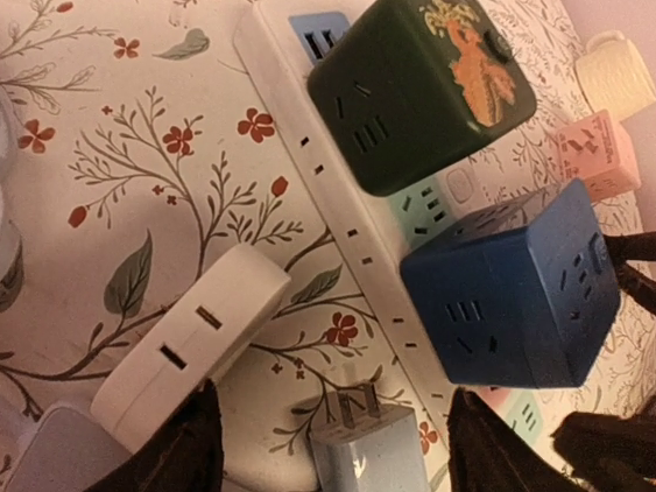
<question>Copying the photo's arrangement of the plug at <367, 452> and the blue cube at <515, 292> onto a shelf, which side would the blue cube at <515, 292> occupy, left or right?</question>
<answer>Right</answer>
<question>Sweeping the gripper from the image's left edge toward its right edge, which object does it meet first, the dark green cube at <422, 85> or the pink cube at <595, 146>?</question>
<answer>The dark green cube</answer>
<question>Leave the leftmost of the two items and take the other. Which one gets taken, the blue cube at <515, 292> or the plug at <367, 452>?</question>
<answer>The blue cube</answer>
